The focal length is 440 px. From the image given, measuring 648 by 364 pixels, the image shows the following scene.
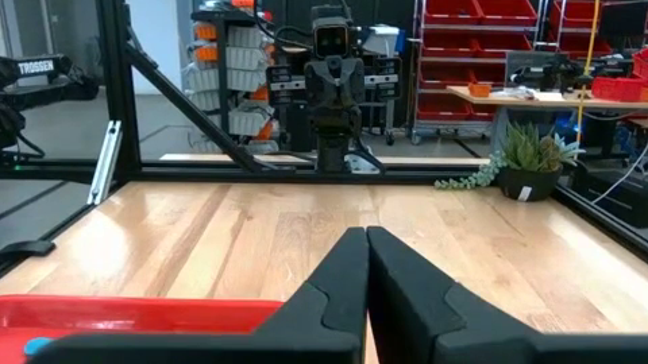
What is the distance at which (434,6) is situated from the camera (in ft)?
13.625

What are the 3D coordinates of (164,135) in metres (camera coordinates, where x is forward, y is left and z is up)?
(3.486, 1.292, 0.377)

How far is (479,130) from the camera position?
470.7 centimetres

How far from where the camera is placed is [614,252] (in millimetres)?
525

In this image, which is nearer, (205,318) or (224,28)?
(205,318)

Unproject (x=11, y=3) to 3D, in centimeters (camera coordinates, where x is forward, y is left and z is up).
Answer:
(432.8, 320.1, 183.1)

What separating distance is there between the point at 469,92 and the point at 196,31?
66.15 inches

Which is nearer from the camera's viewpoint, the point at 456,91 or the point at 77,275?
the point at 77,275

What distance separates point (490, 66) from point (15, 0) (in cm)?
485.6

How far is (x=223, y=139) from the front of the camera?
2.408ft

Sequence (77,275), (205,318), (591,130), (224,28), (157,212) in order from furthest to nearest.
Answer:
1. (591,130)
2. (224,28)
3. (157,212)
4. (77,275)
5. (205,318)

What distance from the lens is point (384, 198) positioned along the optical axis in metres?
0.691

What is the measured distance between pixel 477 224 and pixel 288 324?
58.6cm

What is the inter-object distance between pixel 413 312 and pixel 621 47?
4.726 metres

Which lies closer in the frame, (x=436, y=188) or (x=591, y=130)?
(x=436, y=188)

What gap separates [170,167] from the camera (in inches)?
30.89

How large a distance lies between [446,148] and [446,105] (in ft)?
1.923

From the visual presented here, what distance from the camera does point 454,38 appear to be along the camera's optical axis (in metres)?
4.220

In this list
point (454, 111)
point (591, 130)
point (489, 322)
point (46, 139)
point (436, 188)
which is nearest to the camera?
point (489, 322)

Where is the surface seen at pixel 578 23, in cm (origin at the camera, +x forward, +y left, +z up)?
(412.4, -243.9, 152.2)

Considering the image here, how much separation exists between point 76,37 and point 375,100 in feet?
16.107

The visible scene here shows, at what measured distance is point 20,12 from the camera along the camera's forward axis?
14.323ft

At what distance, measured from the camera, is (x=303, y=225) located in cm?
59.1
